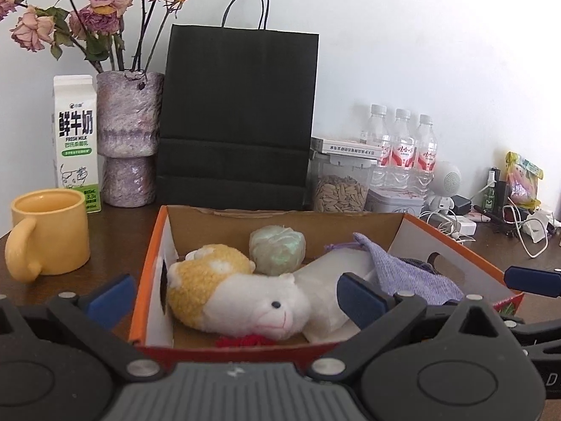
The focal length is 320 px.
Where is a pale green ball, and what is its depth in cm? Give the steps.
Position in the image: (277, 249)
Opposite edges: (248, 250), (305, 250)
Span in pixels = 305 - 248 = 57 px
Real span ≈ 6.2 cm
Depth = focal length * real span / span in pixels = 320 * 6.2 / 57 = 34.8 cm
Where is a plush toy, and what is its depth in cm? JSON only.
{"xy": [239, 296], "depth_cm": 22.5}
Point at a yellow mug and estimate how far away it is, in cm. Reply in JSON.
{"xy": [48, 232], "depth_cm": 28.9}
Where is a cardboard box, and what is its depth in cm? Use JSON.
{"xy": [154, 275], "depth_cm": 22.0}
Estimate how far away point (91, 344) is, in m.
0.066
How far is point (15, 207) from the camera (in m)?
0.300
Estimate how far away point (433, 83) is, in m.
0.589
